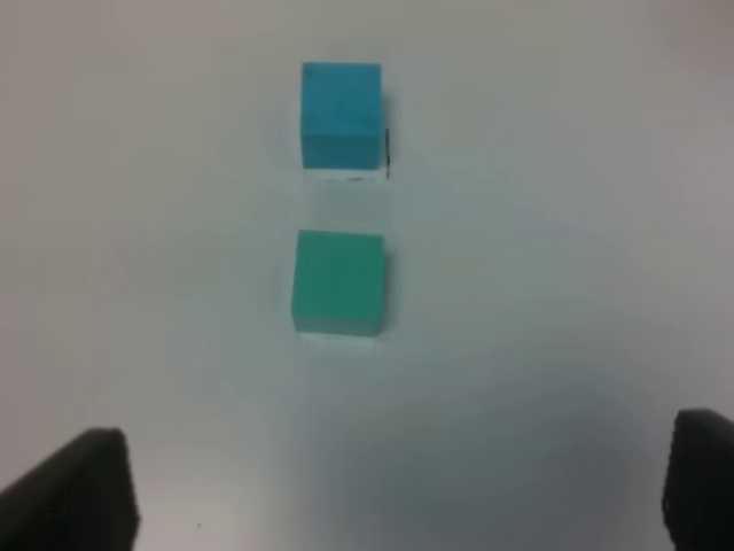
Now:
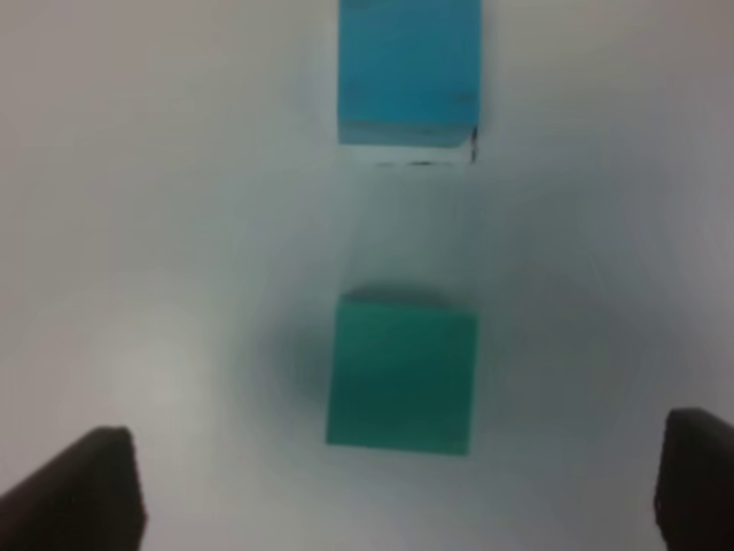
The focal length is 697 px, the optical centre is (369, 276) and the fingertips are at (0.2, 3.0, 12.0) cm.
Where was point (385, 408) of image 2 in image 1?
[326, 289]
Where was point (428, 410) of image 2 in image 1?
[353, 290]
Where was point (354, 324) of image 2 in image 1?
[308, 240]
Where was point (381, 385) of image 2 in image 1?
[323, 275]
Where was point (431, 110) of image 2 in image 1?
[355, 128]
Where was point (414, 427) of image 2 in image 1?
[344, 301]
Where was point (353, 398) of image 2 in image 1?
[306, 284]
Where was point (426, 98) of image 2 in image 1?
[351, 122]
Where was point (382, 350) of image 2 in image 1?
[324, 255]
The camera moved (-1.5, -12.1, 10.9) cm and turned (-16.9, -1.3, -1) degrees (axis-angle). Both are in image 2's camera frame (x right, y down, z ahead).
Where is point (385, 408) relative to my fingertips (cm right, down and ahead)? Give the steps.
In image 1: (326, 289)
Lens distortion: small
Without the rotation = (326, 289) rotated by (16.9, 1.3, 1) degrees = (342, 78)
Shift in y = 78 - 408 = -330 px
Pixels from centre = 78 - 276 = -198 px
Depth = (focal length · move down - pixels from centre · move ahead) / shift = (697 · (-12.1) - (-198) · 10.9) / (-330) = (-8433.7 - (-2158.2)) / (-330) = -6275.5 / (-330) = 19.0 cm
Right of the camera = (x - centre x) · depth / focal length = (385 - 369) · 19.0 / 697 = 0.4 cm
Down from the camera = (y - centre y) · depth / focal length = (408 - 276) · 19.0 / 697 = 3.6 cm
From the fingertips = (right, down, depth) - fingertips = (0.4, 3.6, 19.0) - (0.2, 3.0, 12.0) = (0.2, 0.6, 7.0) cm
Between the fingers? no
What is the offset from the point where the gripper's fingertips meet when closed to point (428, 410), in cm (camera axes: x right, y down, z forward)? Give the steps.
In image 1: (353, 290)
Lens distortion: small
Without the rotation = (353, 290) rotated by (16.9, 1.3, 1) degrees = (370, 79)
Shift in y = 79 - 410 = -331 px
Pixels from centre = 79 - 276 = -197 px
Depth = (focal length · move down - pixels from centre · move ahead) / shift = (697 · (-12.1) - (-197) · 10.9) / (-331) = (-8433.7 - (-2147.3)) / (-331) = -6286.4 / (-331) = 19.0 cm
Right of the camera = (x - centre x) · depth / focal length = (428 - 369) · 19.0 / 697 = 1.6 cm
Down from the camera = (y - centre y) · depth / focal length = (410 - 276) · 19.0 / 697 = 3.7 cm
From the fingertips = (right, down, depth) - fingertips = (1.6, 3.7, 19.0) - (0.2, 3.0, 12.0) = (1.4, 0.7, 7.0) cm
Between the fingers? no
